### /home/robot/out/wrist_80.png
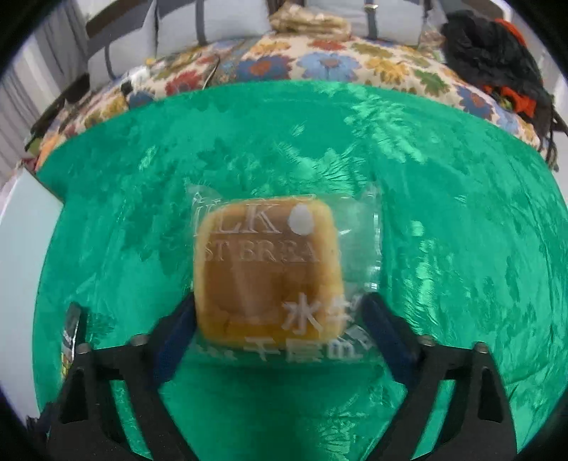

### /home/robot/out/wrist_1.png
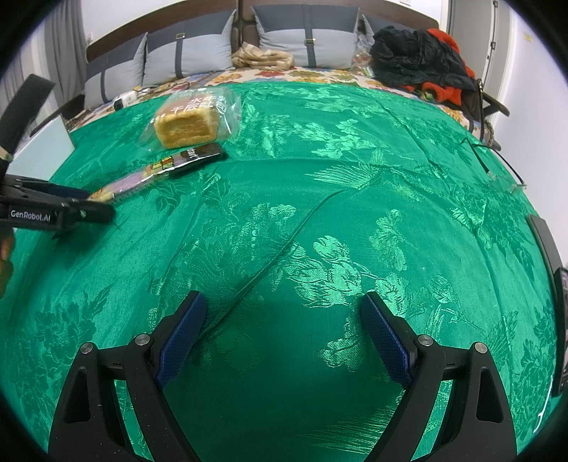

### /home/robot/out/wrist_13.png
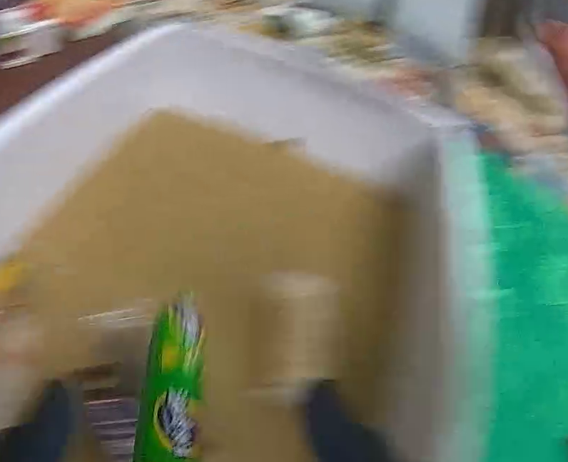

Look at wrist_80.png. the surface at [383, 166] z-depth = 17.4 cm
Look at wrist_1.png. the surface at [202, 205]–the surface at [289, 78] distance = 78.8 cm
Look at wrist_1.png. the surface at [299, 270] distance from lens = 12.8 cm
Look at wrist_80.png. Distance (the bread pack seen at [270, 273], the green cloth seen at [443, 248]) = 14.0 cm
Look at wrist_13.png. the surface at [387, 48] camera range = 105.9 cm
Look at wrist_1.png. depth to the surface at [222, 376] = 9.1 cm
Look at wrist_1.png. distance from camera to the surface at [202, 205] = 16.1 cm
